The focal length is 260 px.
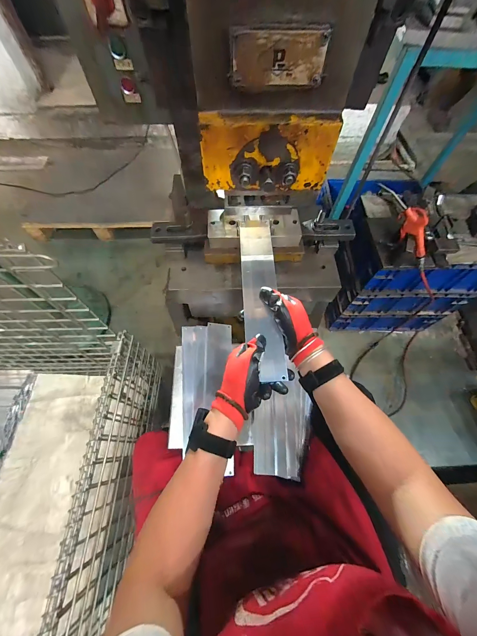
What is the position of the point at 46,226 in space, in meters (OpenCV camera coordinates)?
(-0.956, -0.455, 1.287)

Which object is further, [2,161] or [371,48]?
[2,161]

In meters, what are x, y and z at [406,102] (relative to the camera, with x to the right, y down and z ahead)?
(0.848, -1.087, 1.302)

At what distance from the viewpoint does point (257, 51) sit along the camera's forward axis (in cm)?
24.5

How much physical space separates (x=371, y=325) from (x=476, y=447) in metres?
0.58

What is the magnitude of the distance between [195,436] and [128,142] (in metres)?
1.89

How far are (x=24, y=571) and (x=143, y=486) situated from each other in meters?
0.59

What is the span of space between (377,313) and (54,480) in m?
1.31

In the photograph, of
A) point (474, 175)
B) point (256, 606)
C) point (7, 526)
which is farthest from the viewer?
point (474, 175)

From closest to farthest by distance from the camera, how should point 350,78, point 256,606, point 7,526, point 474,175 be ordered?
point 256,606
point 350,78
point 7,526
point 474,175

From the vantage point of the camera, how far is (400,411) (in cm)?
108.6

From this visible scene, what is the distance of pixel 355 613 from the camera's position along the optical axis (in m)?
0.20

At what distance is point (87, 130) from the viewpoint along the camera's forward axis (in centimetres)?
149.8

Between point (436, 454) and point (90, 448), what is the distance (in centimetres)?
120.8

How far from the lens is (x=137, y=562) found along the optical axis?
271 millimetres

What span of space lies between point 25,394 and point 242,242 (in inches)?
38.53

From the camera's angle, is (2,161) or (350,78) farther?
(2,161)

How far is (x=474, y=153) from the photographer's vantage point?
1518 millimetres

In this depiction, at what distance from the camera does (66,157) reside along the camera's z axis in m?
1.53

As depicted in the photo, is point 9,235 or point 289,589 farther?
point 9,235

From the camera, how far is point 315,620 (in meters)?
0.21

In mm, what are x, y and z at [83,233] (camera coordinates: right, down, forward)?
(-803, -438, 1333)

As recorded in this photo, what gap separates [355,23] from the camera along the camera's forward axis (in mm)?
237
